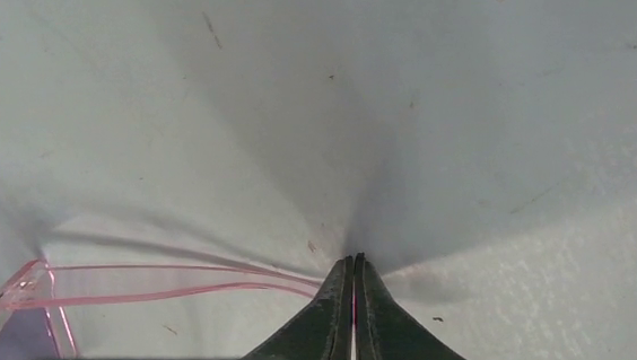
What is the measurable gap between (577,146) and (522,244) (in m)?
0.031

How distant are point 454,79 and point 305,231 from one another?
63 millimetres

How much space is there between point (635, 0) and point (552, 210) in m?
0.052

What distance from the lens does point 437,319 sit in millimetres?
150

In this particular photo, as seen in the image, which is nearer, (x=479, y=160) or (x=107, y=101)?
(x=479, y=160)

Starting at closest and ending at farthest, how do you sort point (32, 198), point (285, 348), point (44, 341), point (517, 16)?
1. point (285, 348)
2. point (517, 16)
3. point (32, 198)
4. point (44, 341)

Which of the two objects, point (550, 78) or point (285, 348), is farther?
point (550, 78)

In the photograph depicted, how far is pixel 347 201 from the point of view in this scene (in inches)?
5.48

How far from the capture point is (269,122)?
5.31 inches

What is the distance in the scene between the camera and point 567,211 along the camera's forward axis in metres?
0.121

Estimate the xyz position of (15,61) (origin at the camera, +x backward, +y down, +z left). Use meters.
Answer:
(-0.150, -0.034, 0.087)

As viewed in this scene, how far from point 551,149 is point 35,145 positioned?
154mm

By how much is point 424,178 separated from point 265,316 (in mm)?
79

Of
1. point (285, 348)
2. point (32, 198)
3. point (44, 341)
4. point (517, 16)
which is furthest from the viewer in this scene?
point (44, 341)

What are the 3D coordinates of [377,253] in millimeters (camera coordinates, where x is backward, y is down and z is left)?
(-144, 22, -18)

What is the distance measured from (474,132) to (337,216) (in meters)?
0.046

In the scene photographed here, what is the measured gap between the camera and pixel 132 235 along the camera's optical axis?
0.557 ft

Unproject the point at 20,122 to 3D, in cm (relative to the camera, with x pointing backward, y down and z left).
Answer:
(-16.0, -1.8, 9.2)

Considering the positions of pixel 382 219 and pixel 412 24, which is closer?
pixel 412 24

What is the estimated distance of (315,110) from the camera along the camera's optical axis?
0.129 m

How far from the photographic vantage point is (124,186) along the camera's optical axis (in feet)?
0.527

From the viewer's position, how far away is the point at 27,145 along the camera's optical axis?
16.4cm

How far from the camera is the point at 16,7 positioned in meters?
0.141
